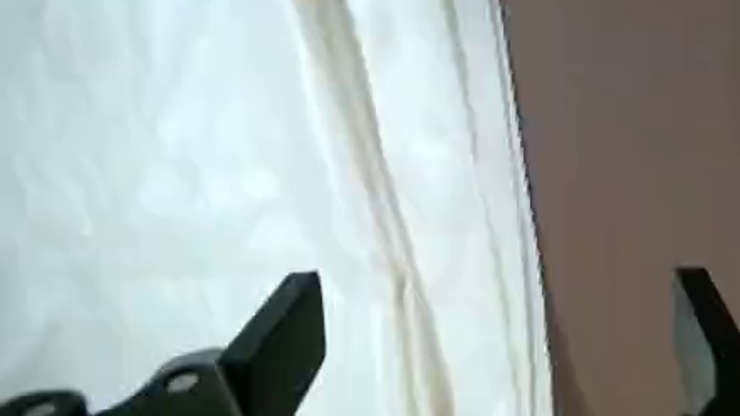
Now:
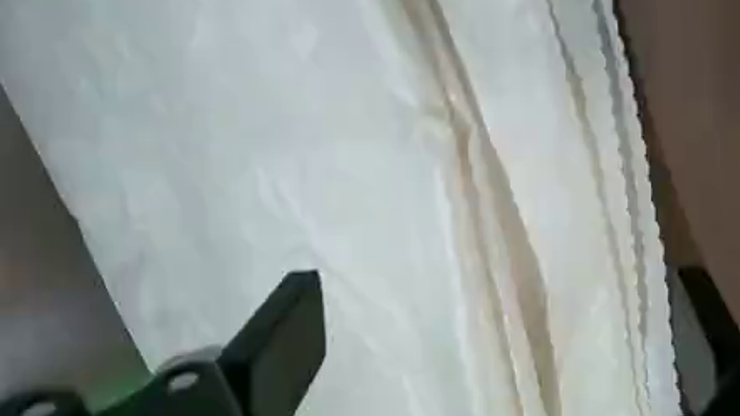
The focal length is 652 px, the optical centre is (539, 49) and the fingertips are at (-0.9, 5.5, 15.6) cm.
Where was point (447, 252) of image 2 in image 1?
[377, 375]
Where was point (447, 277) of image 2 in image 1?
[373, 395]
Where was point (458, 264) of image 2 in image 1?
[385, 385]
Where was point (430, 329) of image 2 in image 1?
out of view
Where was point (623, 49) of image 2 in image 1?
[534, 230]
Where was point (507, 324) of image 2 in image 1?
out of view
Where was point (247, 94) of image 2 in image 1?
[195, 226]
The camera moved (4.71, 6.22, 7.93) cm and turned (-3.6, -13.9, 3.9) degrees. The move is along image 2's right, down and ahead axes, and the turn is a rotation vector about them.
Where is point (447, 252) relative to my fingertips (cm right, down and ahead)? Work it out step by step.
In image 1: (377, 375)
Lens distortion: small
With the camera's turn undone = (377, 375) rotated by (3.6, 13.9, -3.9) degrees = (560, 322)
Disparity in x = 560 - 447 = 113 px
Pixels from centre = 560 - 539 = 21 px
Depth = (focal length * move right - pixels from centre * move ahead) / disparity = (652 * 4.71 - 21 * 7.93) / 113 = (3070.92 - 166.53) / 113 = 2904.39 / 113 = 25.7 cm
Right of the camera = (x - centre x) * depth / focal length = (447 - 539) * 25.7 / 652 = -3.6 cm
Down from the camera = (y - centre y) * depth / focal length = (252 - 49) * 25.7 / 652 = 8.0 cm
From the fingertips = (right, down, depth) - fingertips = (-3.6, 8.0, 25.7) - (-0.9, 5.5, 15.6) = (-2.7, 2.5, 10.1) cm
Between the fingers? no
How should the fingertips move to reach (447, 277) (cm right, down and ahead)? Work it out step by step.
In image 1: (373, 395)
Lens distortion: small
With the camera's turn undone = (373, 395) rotated by (3.6, 13.9, -3.9) degrees = (558, 340)
Disparity in x = 558 - 447 = 111 px
Pixels from centre = 558 - 539 = 19 px
Depth = (focal length * move right - pixels from centre * move ahead) / disparity = (652 * 4.71 - 19 * 7.93) / 111 = (3070.92 - 150.67) / 111 = 2920.25 / 111 = 26.3 cm
Right of the camera = (x - centre x) * depth / focal length = (447 - 539) * 26.3 / 652 = -3.7 cm
Down from the camera = (y - centre y) * depth / focal length = (277 - 49) * 26.3 / 652 = 9.2 cm
From the fingertips = (right, down, depth) - fingertips = (-3.7, 9.2, 26.3) - (-0.9, 5.5, 15.6) = (-2.8, 3.7, 10.7) cm
Between the fingers? no
